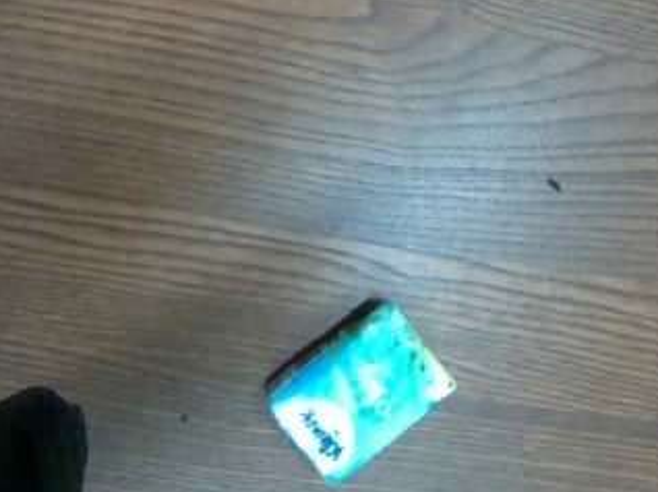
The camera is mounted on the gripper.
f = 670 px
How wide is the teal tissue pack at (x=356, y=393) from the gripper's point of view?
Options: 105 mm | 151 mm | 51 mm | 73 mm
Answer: 73 mm
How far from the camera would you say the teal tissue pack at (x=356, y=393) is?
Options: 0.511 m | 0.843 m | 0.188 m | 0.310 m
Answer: 0.310 m
